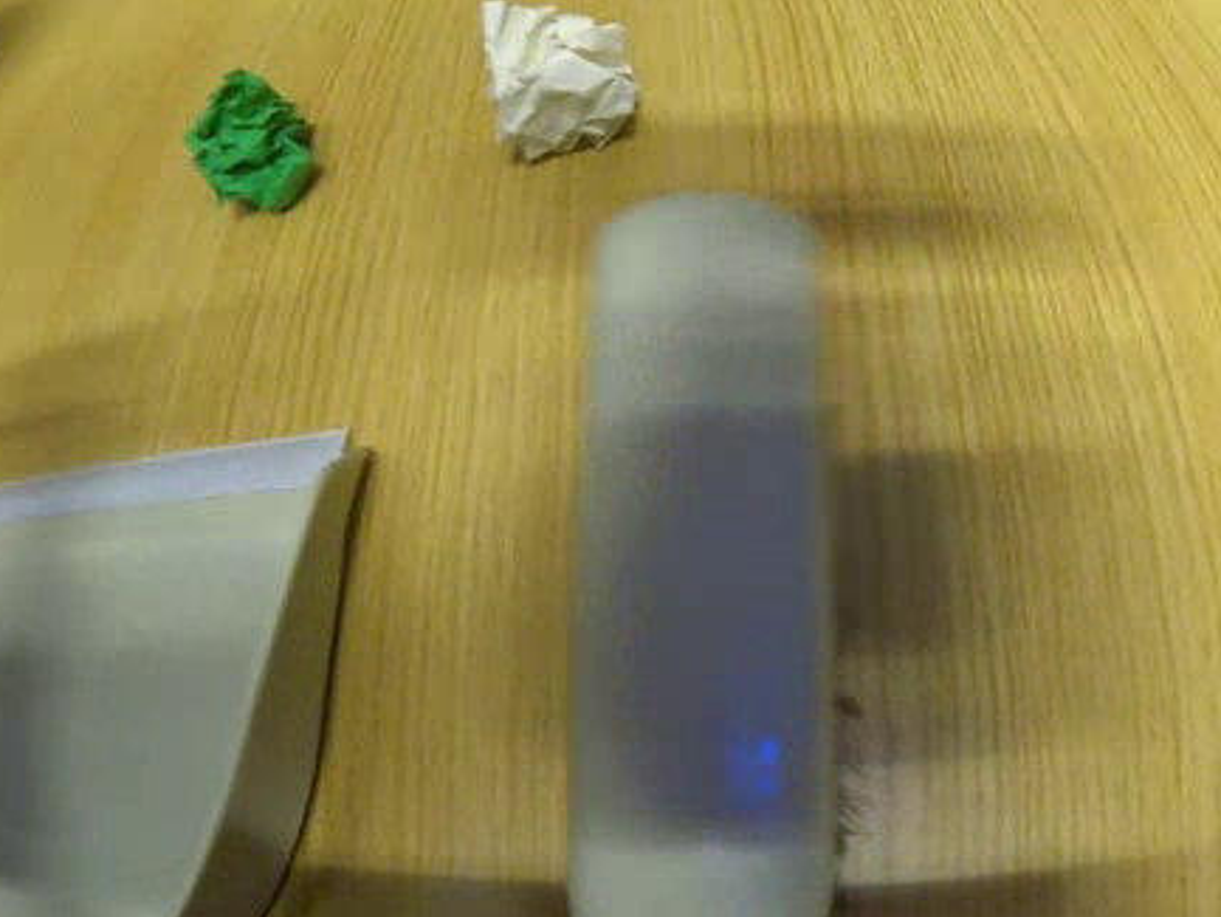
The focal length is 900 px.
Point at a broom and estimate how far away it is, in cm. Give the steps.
Pixel: (700, 591)
Endpoints: (571, 874), (836, 874)
Span in the image = 836 - 571 = 265 px
Real span ≈ 3.5 cm
Depth = focal length * real span / span in the image = 900 * 3.5 / 265 = 11.9 cm
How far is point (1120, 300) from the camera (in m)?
0.181
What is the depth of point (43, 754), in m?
0.183
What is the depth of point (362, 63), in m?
0.233
